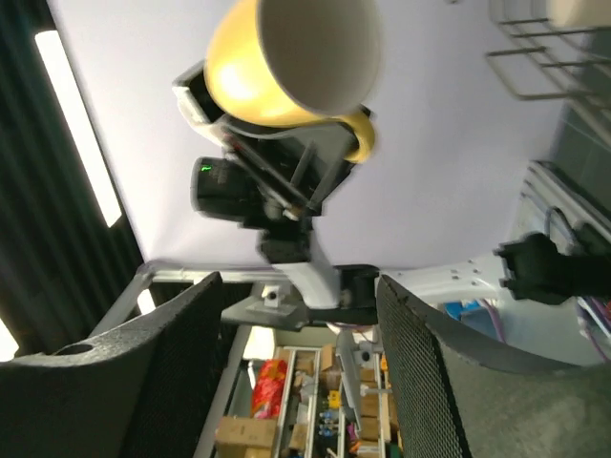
What's the distance between the point at column 558, row 242 and the point at column 465, row 400 in meters?
Somewhere around 0.7 metres.
Distance of the point at column 39, row 332 from the lens in meters?
Roughly 2.1 metres.
Which object, the point at column 465, row 400 or the point at column 558, row 242, has more distance to the camera?
The point at column 558, row 242 is the more distant one.
depth check: the point at column 321, row 362 vs the point at column 391, row 78, which is farther
The farther one is the point at column 321, row 362.
How far into the scene is the point at column 47, row 206, counting from the camera in meters?
It's roughly 2.0 metres from the lens.
How far back from the lens is the point at column 306, row 392 in meters?
4.1 metres from the camera.
What's the 3D distance the point at column 39, row 332 to the point at column 321, row 362 in meters?
About 3.0 metres.
